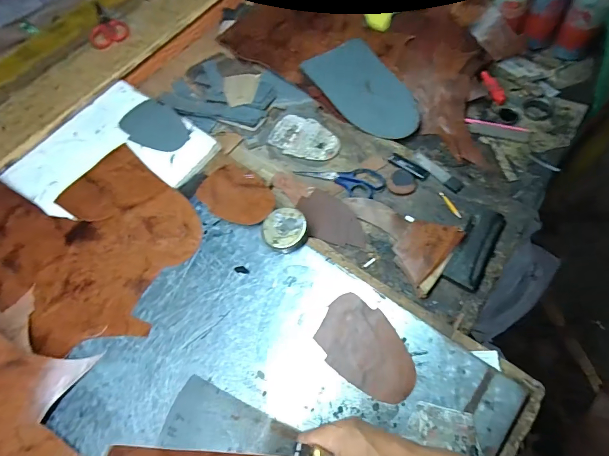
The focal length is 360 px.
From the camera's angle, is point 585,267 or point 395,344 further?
point 585,267

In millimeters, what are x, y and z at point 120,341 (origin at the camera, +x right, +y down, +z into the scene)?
(-285, 179, 595)

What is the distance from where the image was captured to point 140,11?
2.978 ft

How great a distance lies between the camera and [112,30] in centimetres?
88.2

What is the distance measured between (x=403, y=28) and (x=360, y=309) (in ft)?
2.157

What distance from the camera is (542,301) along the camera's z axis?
1.212 metres

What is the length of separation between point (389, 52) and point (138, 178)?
23.76 inches

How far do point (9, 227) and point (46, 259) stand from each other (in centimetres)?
11.6

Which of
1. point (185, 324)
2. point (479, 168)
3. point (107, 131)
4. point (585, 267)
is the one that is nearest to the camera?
point (185, 324)

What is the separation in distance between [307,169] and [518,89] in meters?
0.493

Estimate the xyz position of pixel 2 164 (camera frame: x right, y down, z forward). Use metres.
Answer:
(-0.582, -0.124, 0.763)

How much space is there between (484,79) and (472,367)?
1.998 ft

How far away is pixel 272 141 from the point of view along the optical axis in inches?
29.82

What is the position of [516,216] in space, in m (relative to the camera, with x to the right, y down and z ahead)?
(0.364, -0.019, 0.571)

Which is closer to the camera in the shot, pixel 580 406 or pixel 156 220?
pixel 156 220

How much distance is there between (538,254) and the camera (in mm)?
1175

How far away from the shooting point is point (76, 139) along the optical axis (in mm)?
793

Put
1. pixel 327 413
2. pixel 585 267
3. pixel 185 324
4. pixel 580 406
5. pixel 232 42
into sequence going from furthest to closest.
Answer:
pixel 585 267, pixel 580 406, pixel 232 42, pixel 185 324, pixel 327 413

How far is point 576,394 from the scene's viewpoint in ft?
3.656

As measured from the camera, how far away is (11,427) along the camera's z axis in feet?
1.797

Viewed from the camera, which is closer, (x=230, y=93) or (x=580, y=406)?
(x=230, y=93)

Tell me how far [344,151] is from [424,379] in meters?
0.442

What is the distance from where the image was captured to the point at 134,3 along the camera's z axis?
0.924m
